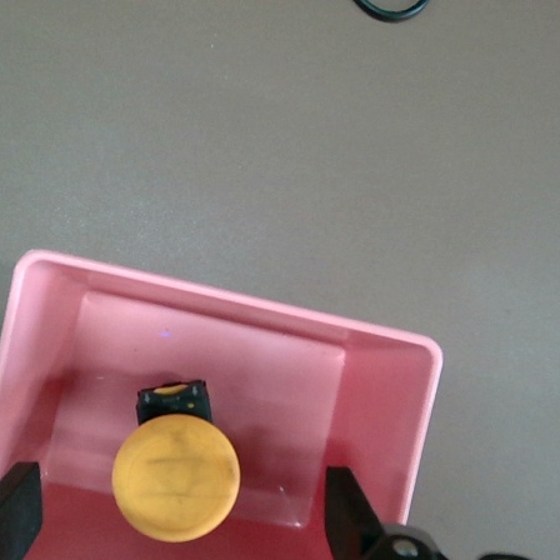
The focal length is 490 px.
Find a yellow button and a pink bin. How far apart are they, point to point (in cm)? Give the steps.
Yellow button: at (175, 480), depth ~ 14.4 cm
Pink bin: at (314, 390), depth ~ 23.0 cm
Difference in the image plane ~ 5.9 cm
Depth difference = 23.0 - 14.4 = 8.6 cm
Total distance = sqrt(difference in the image plane**2 + depth difference**2) = sqrt(5.9**2 + 8.6**2) = 10.4 cm
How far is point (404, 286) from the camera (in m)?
0.234
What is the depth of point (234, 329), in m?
0.226
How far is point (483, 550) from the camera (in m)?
0.238
